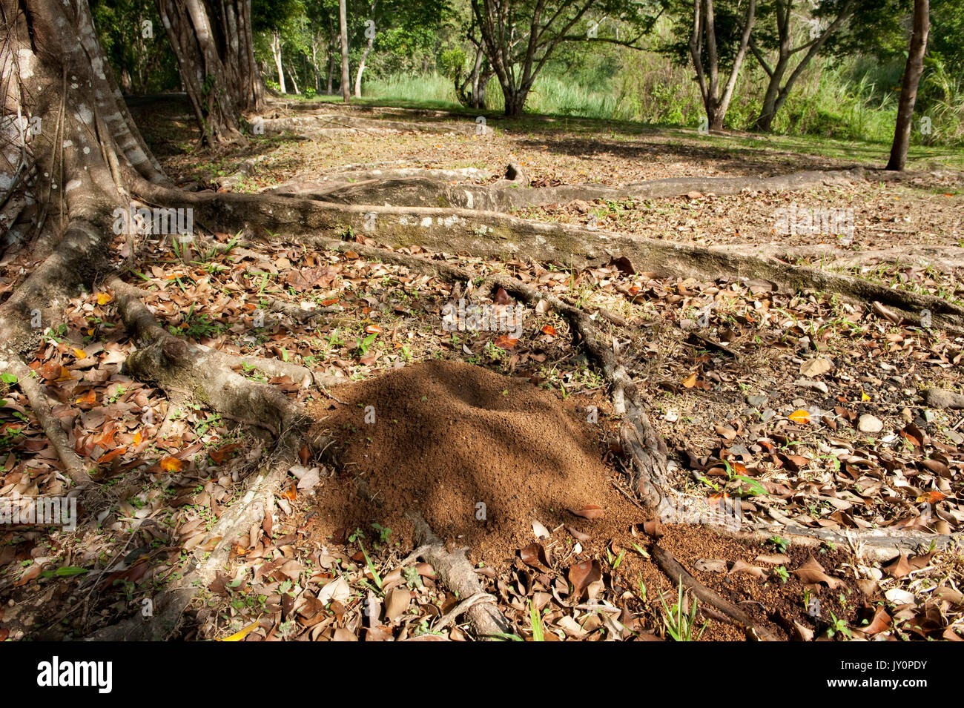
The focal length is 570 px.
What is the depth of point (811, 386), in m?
3.318
